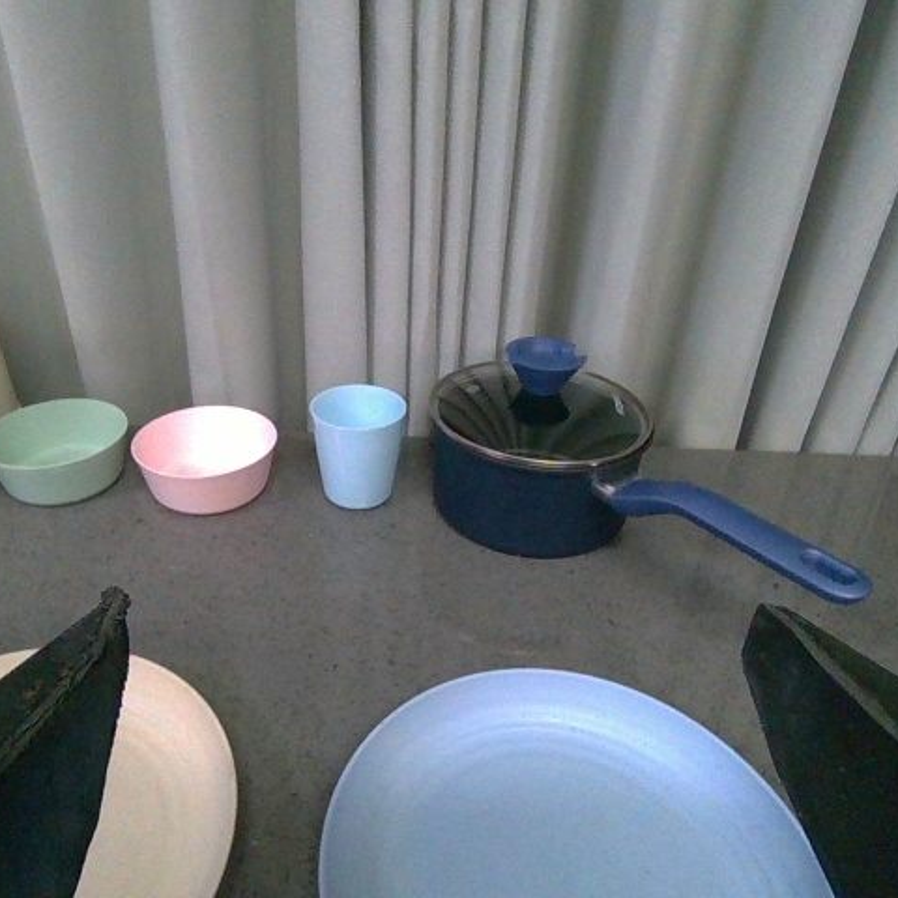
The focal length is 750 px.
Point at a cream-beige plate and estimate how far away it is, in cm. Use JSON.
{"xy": [167, 824], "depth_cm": 35.6}
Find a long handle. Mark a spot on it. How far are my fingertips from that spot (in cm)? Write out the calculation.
Where the fingertips would meet: at (427, 625), depth: about 10.0 cm
Long handle: at (786, 552), depth: about 41.5 cm
Forward = object depth - fingertip depth = 41.5 - 10.0 = 31.5 cm
Right of the fingertips: about 22.6 cm
Down from the fingertips: about 3.1 cm
Total distance = sqrt(forward^2 + right^2 + down^2) = sqrt(31.5^2 + 22.6^2 + 3.1^2) = 38.9 cm
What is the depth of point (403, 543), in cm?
56.7
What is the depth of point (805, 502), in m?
0.617
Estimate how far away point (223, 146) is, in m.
0.585
